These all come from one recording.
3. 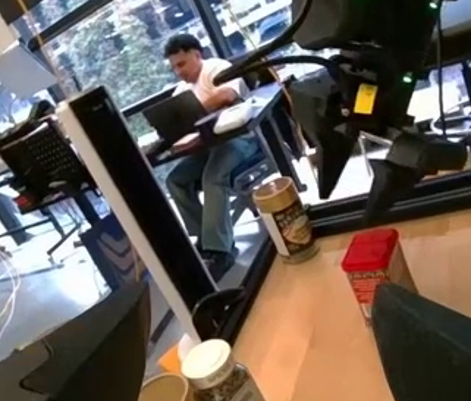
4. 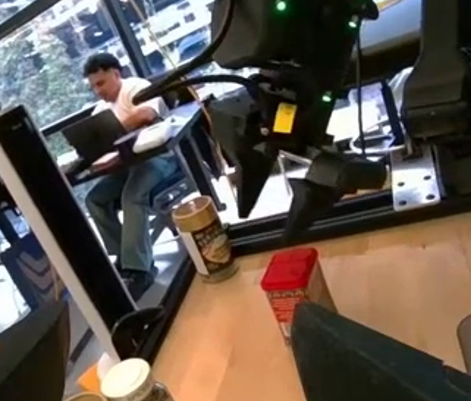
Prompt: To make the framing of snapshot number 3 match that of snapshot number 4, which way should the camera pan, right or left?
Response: right

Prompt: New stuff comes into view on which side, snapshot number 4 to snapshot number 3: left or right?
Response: left

